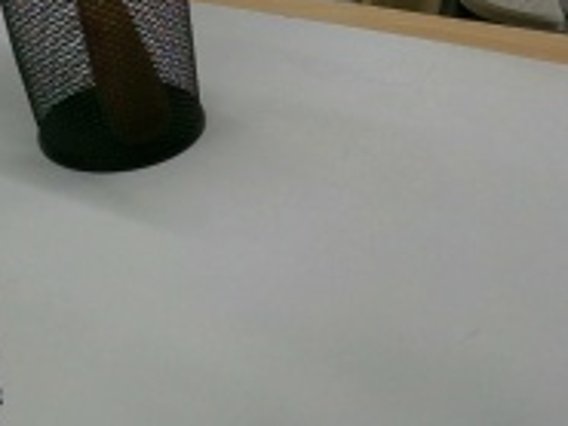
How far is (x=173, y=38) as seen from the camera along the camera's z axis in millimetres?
290

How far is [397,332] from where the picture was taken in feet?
0.726

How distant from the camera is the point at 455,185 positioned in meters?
0.290

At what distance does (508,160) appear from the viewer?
305 mm

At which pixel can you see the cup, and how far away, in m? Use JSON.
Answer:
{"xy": [99, 47], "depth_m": 0.271}

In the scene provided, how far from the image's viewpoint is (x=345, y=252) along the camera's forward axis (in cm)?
25.4

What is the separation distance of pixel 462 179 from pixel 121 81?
0.500 feet

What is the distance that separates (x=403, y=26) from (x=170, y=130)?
0.781 feet

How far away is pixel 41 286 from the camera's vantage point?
0.788 feet

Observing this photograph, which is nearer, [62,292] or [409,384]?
[409,384]

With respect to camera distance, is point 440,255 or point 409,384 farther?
point 440,255

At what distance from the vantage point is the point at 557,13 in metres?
1.838

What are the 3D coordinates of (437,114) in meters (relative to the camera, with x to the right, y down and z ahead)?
(0.076, -0.049, 0.340)

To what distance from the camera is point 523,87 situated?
0.362 m

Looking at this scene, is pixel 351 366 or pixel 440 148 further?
pixel 440 148

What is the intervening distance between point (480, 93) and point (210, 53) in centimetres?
16.1

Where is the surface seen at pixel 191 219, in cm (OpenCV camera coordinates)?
(-3.8, 0.3, 27.3)

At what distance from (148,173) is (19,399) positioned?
0.422 feet
